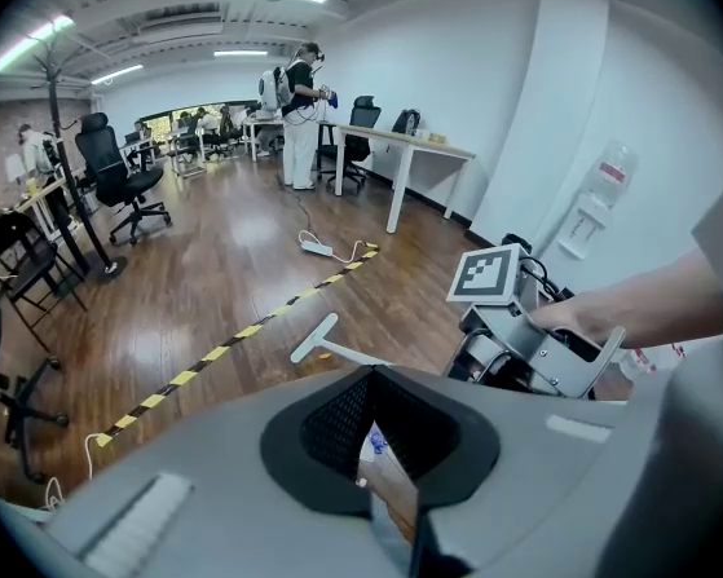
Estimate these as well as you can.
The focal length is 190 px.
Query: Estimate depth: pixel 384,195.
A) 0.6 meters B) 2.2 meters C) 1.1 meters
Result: B
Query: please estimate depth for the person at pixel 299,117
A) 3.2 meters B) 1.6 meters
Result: B
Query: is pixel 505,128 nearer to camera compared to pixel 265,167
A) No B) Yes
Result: B
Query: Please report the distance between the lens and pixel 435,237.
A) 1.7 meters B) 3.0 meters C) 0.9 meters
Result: A
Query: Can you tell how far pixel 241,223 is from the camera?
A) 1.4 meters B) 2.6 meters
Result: A
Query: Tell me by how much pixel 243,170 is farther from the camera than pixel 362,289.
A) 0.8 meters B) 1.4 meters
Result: B
